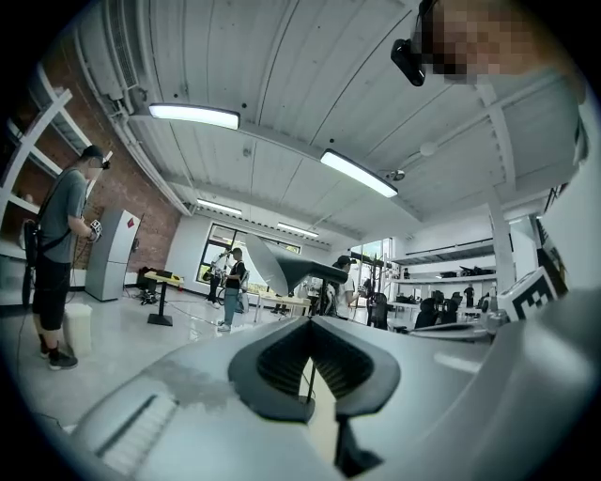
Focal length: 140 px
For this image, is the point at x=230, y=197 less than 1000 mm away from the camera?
no
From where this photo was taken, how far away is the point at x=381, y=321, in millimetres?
The camera sees the point at x=381, y=321 at a depth of 1643 mm.
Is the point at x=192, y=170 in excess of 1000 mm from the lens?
yes
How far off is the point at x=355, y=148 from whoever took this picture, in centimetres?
Seen from the camera, the point at x=355, y=148 lies at a depth of 144.5 cm.
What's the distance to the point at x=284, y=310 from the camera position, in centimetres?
The distance from the camera to the point at x=284, y=310 is 391.9 cm.
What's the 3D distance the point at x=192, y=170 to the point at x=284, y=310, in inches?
The point at x=192, y=170 and the point at x=284, y=310 sit about 164.0 in from each other.
